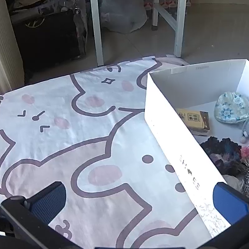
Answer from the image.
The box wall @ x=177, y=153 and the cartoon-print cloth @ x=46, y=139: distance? Around 276 millimeters, point to point.
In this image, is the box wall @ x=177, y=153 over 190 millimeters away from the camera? Yep.
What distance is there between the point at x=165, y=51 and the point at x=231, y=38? 456 millimeters
